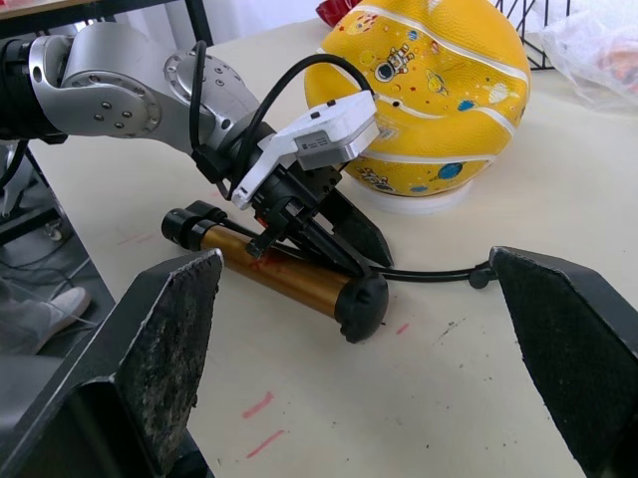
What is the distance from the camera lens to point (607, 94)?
0.446 meters

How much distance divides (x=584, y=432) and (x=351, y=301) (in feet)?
0.555

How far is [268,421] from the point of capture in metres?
0.212

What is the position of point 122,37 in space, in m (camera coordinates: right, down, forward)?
(-0.121, -0.122, 0.238)

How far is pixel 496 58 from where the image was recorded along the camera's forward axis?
0.266 meters

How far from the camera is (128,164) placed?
446 millimetres

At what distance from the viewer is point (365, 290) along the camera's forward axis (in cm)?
23.6

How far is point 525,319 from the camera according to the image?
8.8 centimetres

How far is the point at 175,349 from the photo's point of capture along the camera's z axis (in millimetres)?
73

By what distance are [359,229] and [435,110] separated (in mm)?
108

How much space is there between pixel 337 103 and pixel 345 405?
17.5 centimetres

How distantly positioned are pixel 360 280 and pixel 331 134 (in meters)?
0.089

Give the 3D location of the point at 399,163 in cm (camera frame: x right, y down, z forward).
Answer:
(5.7, -5.1, 28.0)

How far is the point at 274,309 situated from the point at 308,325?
0.028 meters

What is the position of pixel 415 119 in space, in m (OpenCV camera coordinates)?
(0.072, -0.088, 0.294)

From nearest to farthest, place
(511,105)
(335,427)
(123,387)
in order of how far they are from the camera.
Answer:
(123,387), (335,427), (511,105)

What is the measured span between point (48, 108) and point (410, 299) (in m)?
0.258

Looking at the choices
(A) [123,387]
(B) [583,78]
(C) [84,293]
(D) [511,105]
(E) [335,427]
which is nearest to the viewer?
(A) [123,387]

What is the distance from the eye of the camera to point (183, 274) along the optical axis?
78 millimetres

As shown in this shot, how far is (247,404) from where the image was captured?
0.725ft

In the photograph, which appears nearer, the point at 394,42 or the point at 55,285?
the point at 394,42

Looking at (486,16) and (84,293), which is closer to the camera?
(486,16)

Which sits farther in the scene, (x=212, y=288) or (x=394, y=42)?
(x=394, y=42)
